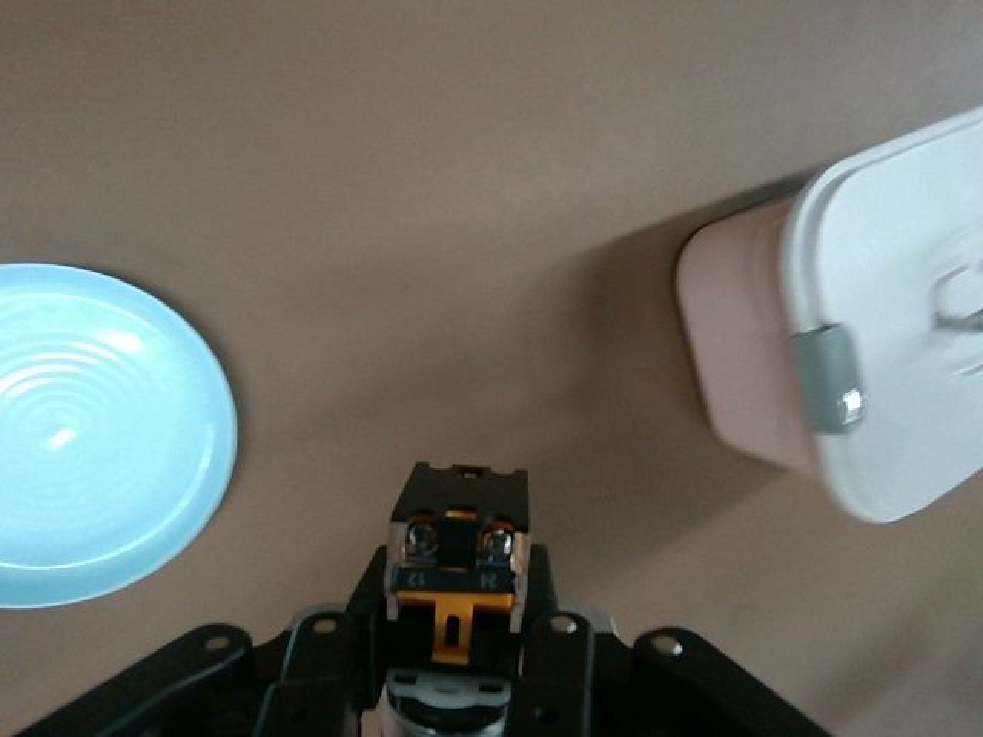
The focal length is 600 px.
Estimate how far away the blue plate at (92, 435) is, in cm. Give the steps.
Actual size ≈ 17.3 cm
Opposite edges: (119, 280), (119, 588)
Size in the image = 588 - 280 = 308 px
Distance from the camera = focal length * actual size / size in the image = 600 * 17.3 / 308 = 33.7 cm
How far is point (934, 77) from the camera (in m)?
0.59
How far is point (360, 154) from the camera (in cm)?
38.5
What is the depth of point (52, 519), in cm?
33.0
